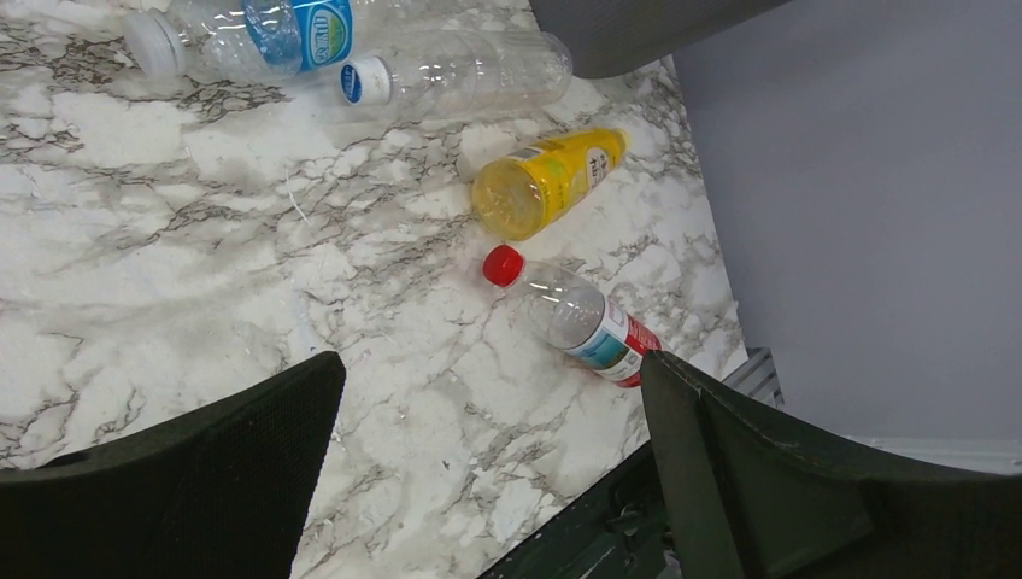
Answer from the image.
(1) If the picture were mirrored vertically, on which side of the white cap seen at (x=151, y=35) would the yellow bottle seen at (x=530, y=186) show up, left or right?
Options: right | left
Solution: right
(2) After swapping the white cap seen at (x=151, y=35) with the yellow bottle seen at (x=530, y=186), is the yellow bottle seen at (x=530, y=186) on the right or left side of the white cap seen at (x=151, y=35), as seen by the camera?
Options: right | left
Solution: left
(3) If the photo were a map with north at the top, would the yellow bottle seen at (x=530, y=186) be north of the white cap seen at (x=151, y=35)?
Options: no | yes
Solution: no
